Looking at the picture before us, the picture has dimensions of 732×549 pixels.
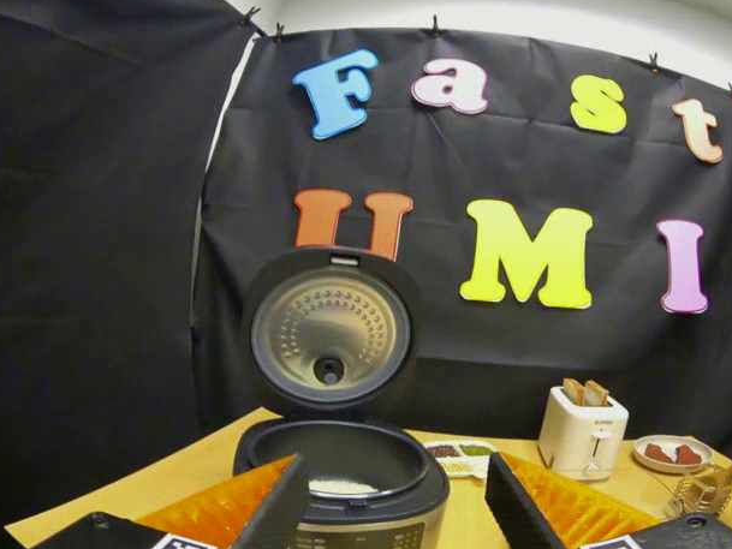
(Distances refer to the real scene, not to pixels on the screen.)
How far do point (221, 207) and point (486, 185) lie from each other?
70.1 cm

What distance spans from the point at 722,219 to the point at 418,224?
86.2cm

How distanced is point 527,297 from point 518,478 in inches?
31.63

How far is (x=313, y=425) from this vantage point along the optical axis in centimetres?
44.8

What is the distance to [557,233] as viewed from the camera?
2.772 feet

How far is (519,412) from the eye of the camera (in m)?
0.81

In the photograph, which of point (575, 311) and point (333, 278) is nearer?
point (333, 278)

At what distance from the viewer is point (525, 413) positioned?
2.662 feet

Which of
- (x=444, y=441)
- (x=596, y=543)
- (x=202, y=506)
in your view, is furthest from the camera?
(x=444, y=441)

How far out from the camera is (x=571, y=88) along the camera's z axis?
851 millimetres

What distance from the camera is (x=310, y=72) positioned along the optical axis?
39.70 inches

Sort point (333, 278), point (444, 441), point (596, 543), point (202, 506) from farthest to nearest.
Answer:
point (444, 441) → point (333, 278) → point (202, 506) → point (596, 543)

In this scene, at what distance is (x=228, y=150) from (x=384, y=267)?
2.706 feet

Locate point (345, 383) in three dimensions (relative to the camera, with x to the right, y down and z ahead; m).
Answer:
(-0.029, 0.159, 0.474)

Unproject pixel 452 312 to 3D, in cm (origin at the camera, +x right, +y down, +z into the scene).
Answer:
(20.1, 10.2, 87.2)

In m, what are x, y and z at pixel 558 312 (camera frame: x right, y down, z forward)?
(0.456, 0.101, 0.826)

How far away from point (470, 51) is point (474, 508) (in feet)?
4.11

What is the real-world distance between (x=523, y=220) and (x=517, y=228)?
1.16 inches

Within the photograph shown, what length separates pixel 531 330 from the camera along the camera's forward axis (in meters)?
0.83

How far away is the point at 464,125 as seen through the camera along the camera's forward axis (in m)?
0.91

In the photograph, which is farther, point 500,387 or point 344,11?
point 344,11

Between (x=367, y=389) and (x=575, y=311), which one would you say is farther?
(x=575, y=311)

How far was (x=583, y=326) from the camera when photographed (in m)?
0.81
